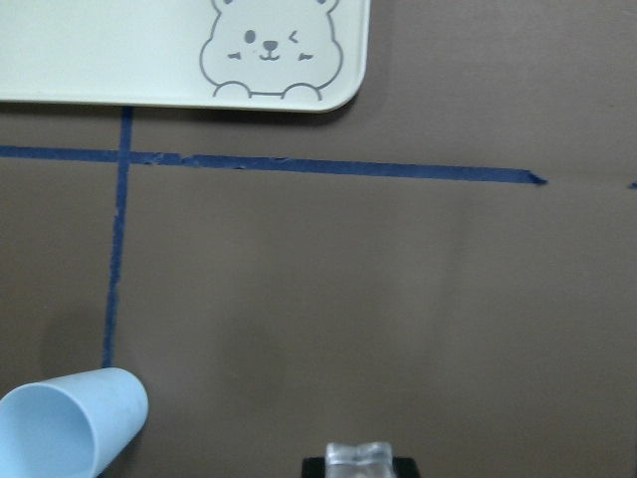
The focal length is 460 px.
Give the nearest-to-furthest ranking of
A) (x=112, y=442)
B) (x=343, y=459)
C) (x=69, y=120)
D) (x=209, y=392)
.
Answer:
1. (x=343, y=459)
2. (x=112, y=442)
3. (x=209, y=392)
4. (x=69, y=120)

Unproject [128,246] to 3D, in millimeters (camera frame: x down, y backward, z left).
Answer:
(7, -369, 153)

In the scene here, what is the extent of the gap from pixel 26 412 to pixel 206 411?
12.2 cm

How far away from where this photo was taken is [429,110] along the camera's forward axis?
33.5 cm

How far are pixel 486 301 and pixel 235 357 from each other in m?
0.19

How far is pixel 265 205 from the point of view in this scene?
0.35 meters

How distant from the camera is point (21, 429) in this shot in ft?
1.03

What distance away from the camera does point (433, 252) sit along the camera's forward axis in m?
0.33

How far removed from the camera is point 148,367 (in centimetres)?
36.4

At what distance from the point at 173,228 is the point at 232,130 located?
0.09 metres

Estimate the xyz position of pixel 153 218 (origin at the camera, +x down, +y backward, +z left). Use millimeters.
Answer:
(-15, -366, 132)

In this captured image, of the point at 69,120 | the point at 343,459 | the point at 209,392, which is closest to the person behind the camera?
the point at 343,459

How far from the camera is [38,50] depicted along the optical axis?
15.13 inches

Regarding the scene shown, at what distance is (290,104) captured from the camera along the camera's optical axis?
13.74 inches

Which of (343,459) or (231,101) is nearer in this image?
(343,459)

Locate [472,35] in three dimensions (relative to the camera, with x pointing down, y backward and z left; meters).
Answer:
(-0.146, -0.332, -0.110)

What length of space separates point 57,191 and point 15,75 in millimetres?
107

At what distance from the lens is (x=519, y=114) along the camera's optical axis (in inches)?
12.82

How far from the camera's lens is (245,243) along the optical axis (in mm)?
354

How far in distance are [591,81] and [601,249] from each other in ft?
0.38

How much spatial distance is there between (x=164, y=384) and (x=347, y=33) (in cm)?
30.5

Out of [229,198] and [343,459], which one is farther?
[229,198]

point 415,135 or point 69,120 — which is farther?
point 69,120
